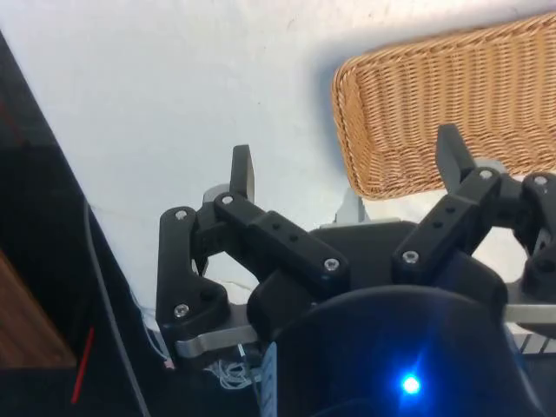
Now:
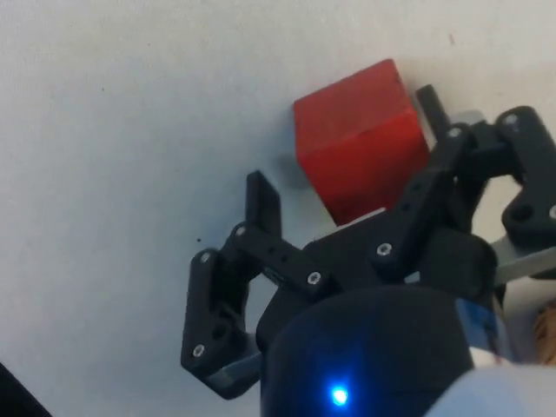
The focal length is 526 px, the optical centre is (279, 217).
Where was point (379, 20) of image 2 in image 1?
out of view
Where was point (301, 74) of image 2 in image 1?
out of view
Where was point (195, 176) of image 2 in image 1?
out of view
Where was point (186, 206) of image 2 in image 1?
out of view
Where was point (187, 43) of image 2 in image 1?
out of view
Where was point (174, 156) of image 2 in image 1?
out of view
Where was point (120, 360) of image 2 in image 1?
[95, 66]
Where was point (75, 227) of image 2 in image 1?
out of view
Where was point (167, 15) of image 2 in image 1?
out of view
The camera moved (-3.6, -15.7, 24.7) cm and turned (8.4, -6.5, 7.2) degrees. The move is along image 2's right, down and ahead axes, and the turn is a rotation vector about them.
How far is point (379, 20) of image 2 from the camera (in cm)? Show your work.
In image 1: out of view, so can't triangulate
Depth by eye ≈ 22.8 cm
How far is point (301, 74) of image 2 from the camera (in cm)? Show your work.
In image 1: out of view, so can't triangulate
Depth by eye ≈ 24.3 cm
